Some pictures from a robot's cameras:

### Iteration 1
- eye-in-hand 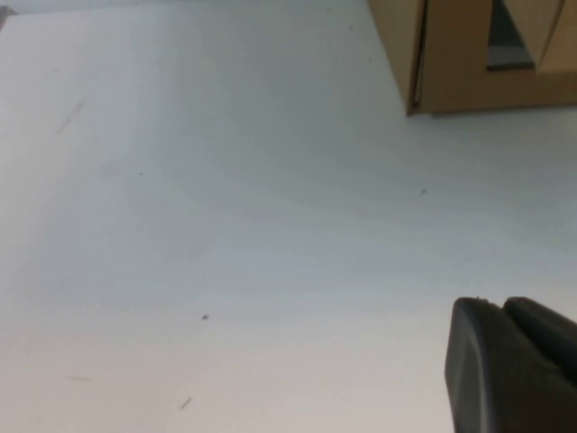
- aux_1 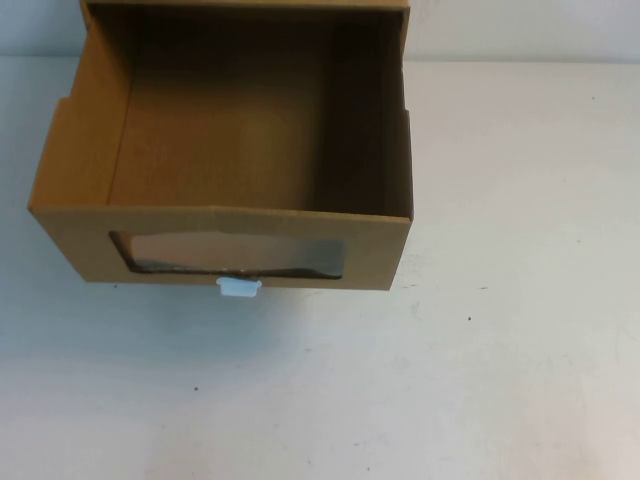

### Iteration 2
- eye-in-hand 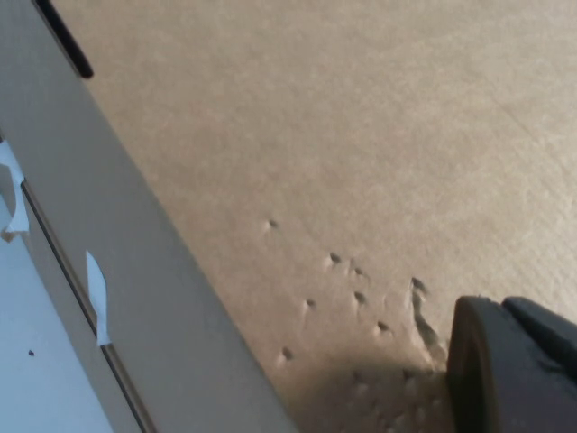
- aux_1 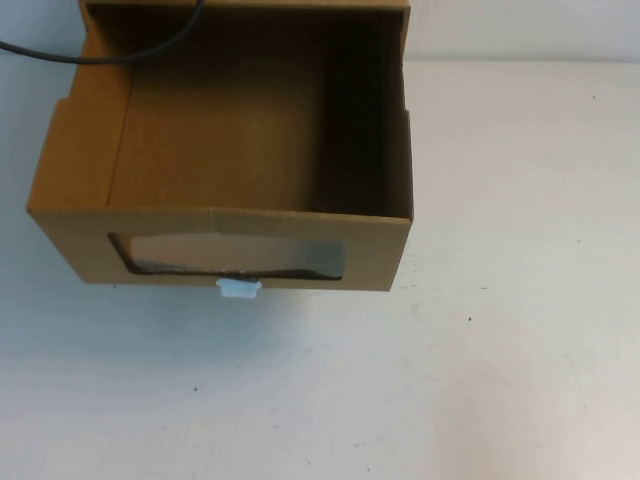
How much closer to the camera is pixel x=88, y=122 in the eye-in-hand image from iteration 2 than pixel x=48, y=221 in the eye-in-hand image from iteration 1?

20.5 cm.

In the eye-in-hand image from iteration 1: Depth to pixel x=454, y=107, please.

Roughly 40.6 cm.

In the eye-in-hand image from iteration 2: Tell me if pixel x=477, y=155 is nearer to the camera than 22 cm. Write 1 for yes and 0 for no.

1

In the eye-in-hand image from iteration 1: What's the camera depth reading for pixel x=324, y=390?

Roughly 25.0 cm.

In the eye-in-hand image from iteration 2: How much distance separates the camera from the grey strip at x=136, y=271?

Roughly 16.3 cm.

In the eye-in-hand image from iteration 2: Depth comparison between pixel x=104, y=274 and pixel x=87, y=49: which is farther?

Pixel x=104, y=274.

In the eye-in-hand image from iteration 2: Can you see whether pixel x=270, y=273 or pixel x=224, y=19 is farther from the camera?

Pixel x=224, y=19.

